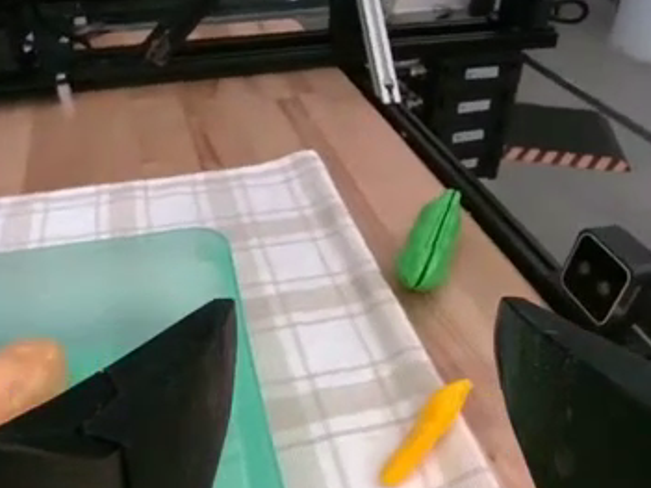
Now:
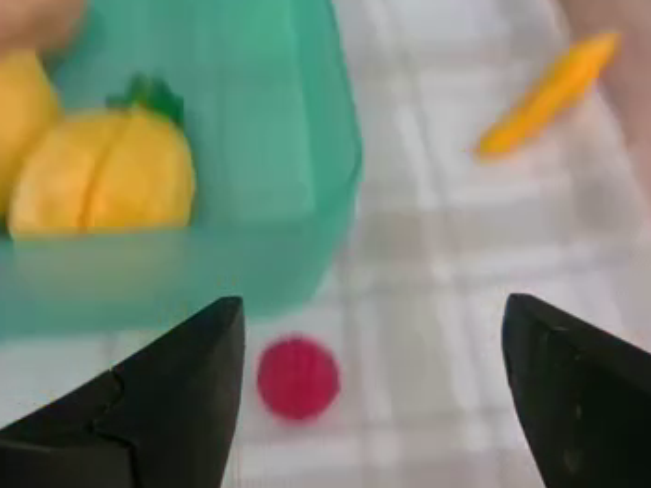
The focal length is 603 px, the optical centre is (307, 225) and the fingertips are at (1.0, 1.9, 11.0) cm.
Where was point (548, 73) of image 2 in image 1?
[426, 409]
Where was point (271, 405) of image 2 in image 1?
out of view
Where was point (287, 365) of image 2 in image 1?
out of view
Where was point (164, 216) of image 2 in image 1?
out of view
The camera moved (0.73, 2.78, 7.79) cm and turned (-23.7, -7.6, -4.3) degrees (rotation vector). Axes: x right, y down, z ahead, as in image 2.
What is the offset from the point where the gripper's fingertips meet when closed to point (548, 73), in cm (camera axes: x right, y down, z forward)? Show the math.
Same point in image 1: (426, 409)
Lens distortion: small
Without the rotation = (426, 409) rotated by (23.7, 7.6, 4.3) degrees = (501, 167)
Parallax in y = 167 − 73 = 94 px
Pixels from centre = 167 − 225 = -58 px
Depth = (focal length × move down − pixels from centre × move ahead) ÷ parallax = (603 × 2.78 − (-58) × 7.79) ÷ 94 = (1676.34 − (-451.82)) ÷ 94 = 2128.16 ÷ 94 = 22.6 cm
Right of the camera = (x − centre x) × depth ÷ focal length = (548 − 307) × 22.6 ÷ 603 = 9.0 cm
Down from the camera = (y − centre y) × depth ÷ focal length = (73 − 225) × 22.6 ÷ 603 = -5.7 cm
From the fingertips = (right, down, depth) − fingertips = (9.0, -5.7, 22.6) − (1.0, 1.9, 11.0) = (8.0, -7.6, 11.6) cm
Between the fingers? no
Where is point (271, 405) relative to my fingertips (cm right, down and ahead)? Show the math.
Same point in image 1: out of view, so can't triangulate
Depth by eye ≈ 16.1 cm
Right of the camera = (x − centre x) × depth ÷ focal length = (271 − 307) × 16.1 ÷ 603 = -1.0 cm
Down from the camera = (y − centre y) × depth ÷ focal length = (405 − 225) × 16.1 ÷ 603 = 4.8 cm
From the fingertips = (right, down, depth) − fingertips = (-1.0, 4.8, 16.1) − (1.0, 1.9, 11.0) = (-2.0, 2.9, 5.1) cm
Between the fingers? no
